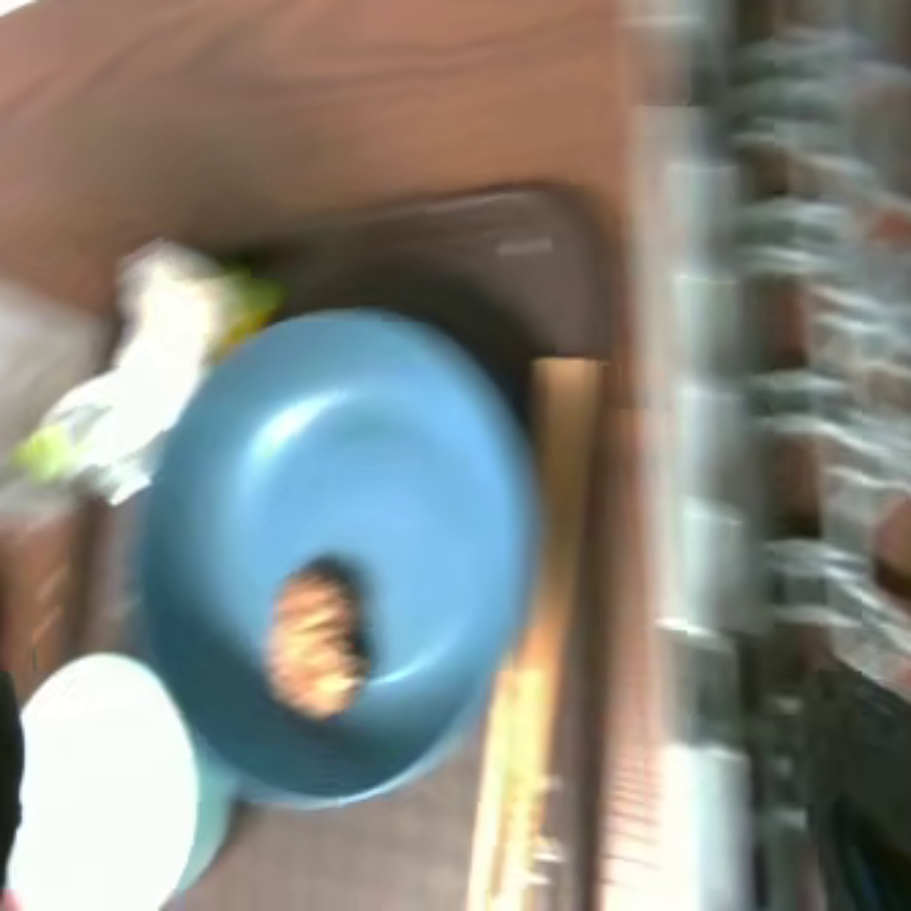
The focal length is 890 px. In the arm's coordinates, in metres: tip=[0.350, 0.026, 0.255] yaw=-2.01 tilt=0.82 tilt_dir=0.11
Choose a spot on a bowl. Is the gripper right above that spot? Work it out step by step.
Bowl: at (345, 462)
Spot straight below the gripper: (748, 674)
Gap right in the image ≈ -0.183 m
Gap up in the image ≈ 0.090 m
Image right, in the arm's axes = (cos(yaw), sin(yaw)) = (cos(-2.01), sin(-2.01)) = (-0.425, -0.905)
Image up, in the arm's axes = (-sin(yaw), cos(yaw)) = (0.905, -0.425)
Move = gap right * image right + gap up * image up = -0.183 * (-0.425, -0.905) + 0.090 * (0.905, -0.425) = (0.159, 0.127) m
New position = tip + move = (0.350, 0.026) + (0.159, 0.127) = (0.509, 0.153) m
Length of the move = sqrt(0.159^2 + 0.127^2) = 0.203 m
Lined up (within 0.02 m)? 0.203 >= 0.02, so no
